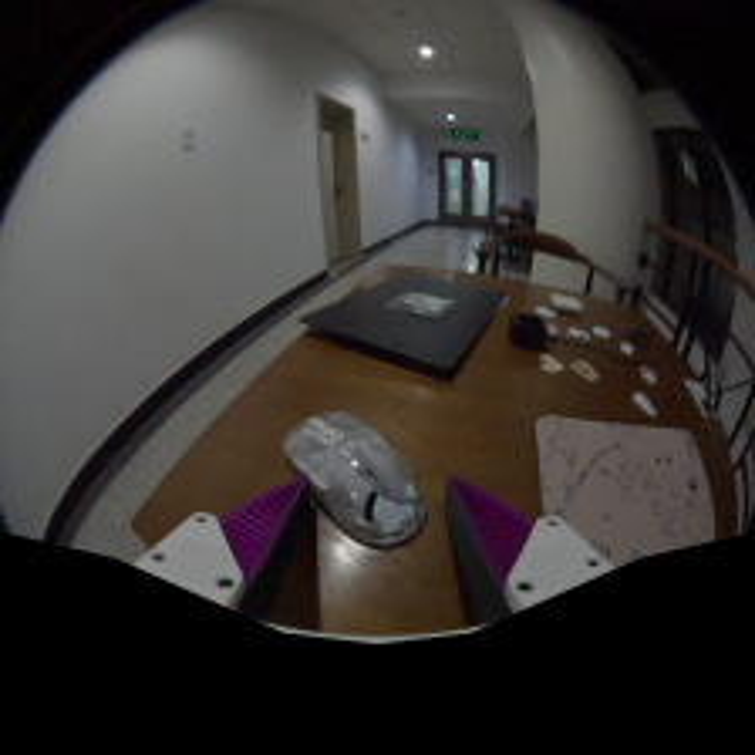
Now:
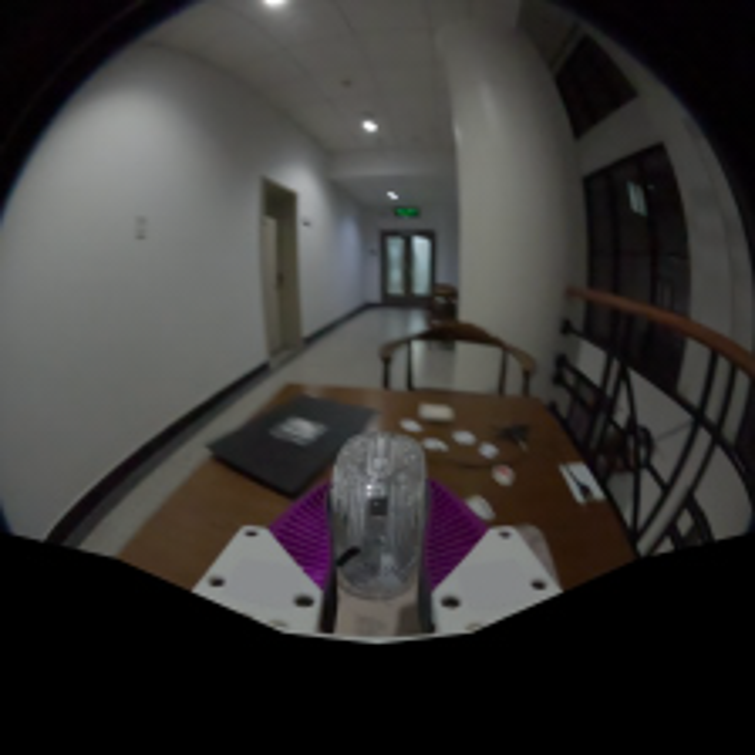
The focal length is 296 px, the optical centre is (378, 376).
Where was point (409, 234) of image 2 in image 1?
[468, 156]
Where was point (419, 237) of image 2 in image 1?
[478, 160]
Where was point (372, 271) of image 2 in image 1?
[430, 189]
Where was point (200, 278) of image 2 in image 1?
[256, 185]
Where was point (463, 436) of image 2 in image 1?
[599, 330]
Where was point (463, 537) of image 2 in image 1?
on the gripper
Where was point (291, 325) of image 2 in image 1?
[350, 236]
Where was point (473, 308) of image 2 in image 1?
[554, 225]
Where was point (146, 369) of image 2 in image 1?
[197, 279]
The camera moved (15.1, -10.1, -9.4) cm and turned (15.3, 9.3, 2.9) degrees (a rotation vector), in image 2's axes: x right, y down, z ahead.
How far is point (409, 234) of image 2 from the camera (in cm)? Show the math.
In image 1: (468, 156)
Lens distortion: too large to triangulate
Estimated depth ≈ 666.4 cm
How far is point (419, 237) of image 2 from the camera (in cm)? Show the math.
In image 1: (478, 160)
Lens distortion: too large to triangulate
Estimated depth ≈ 666.1 cm
